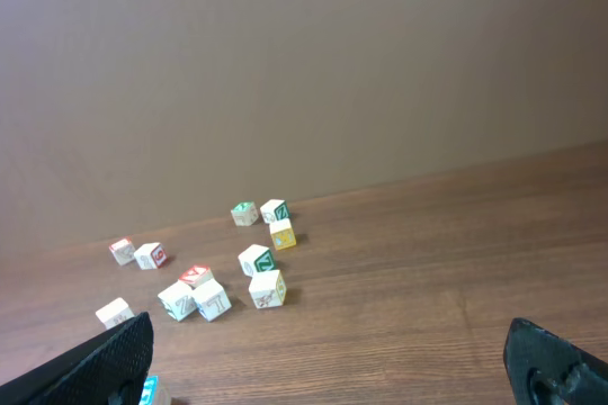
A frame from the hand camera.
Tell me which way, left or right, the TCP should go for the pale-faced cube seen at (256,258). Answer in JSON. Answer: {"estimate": "left"}
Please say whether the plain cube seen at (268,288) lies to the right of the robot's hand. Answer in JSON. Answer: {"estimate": false}
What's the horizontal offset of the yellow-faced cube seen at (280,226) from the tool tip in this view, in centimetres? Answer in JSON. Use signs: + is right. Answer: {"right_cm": -7.0}
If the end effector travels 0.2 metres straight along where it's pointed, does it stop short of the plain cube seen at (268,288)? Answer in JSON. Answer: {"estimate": true}
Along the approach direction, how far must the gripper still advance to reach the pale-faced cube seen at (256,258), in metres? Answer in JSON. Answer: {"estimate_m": 0.304}
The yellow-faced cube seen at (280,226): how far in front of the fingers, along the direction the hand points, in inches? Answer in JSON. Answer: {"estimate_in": 15.0}
